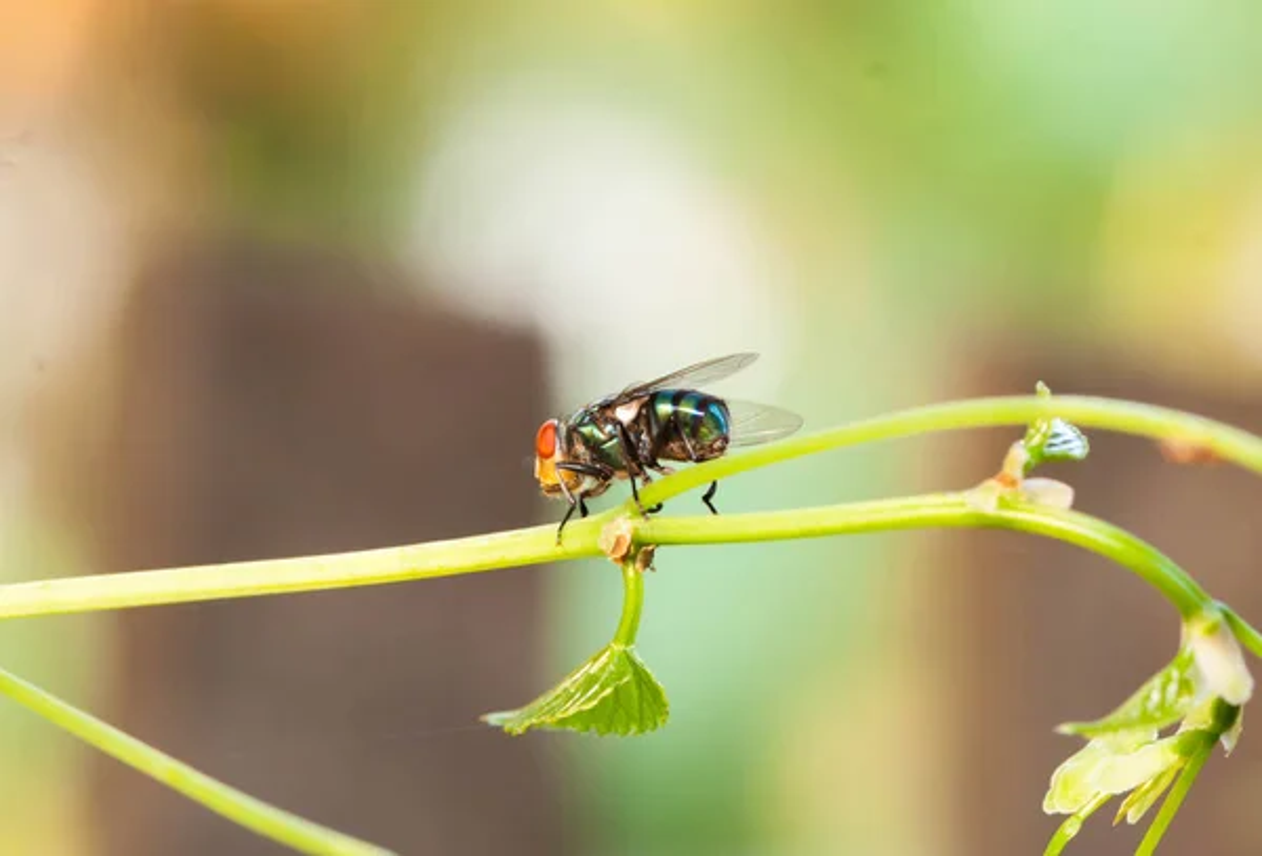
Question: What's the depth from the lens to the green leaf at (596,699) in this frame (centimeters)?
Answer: 7.4 cm

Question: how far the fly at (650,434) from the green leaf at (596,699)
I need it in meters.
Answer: 0.020 m

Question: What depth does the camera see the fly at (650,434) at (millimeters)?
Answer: 91 mm

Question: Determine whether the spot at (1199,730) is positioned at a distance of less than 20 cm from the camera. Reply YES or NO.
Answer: YES

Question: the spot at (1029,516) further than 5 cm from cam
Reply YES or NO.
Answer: YES

